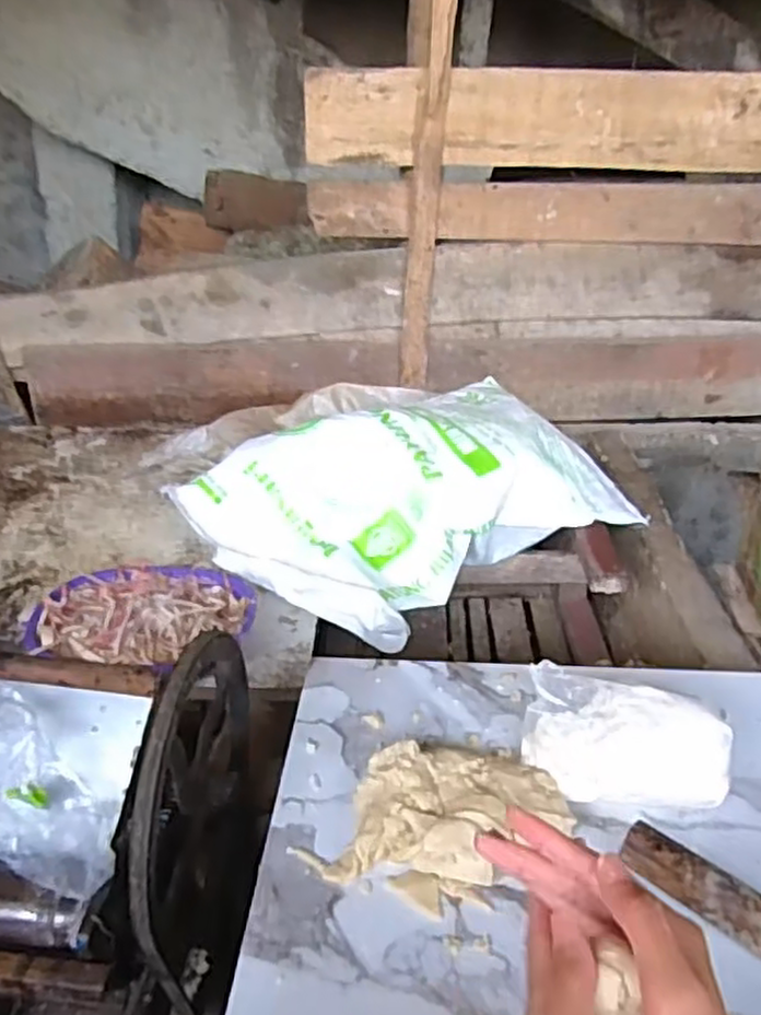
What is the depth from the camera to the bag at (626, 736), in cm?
62.7
